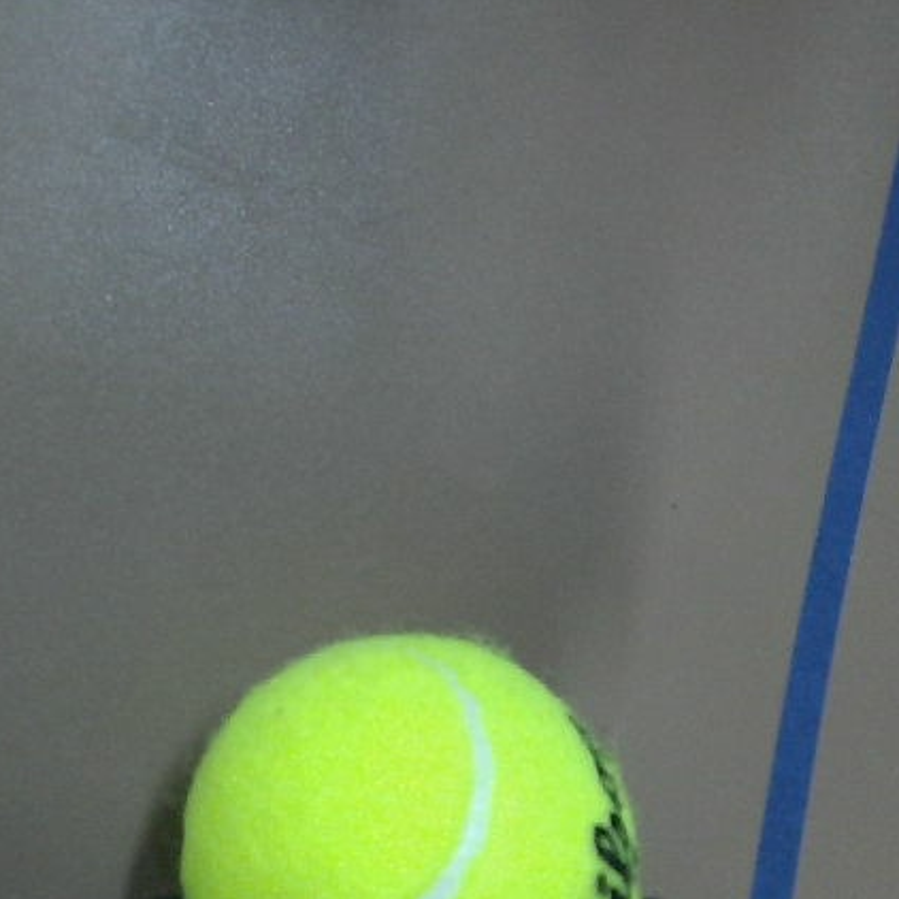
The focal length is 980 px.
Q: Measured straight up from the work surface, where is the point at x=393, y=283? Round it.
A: 0 cm
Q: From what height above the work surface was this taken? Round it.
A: 18 cm
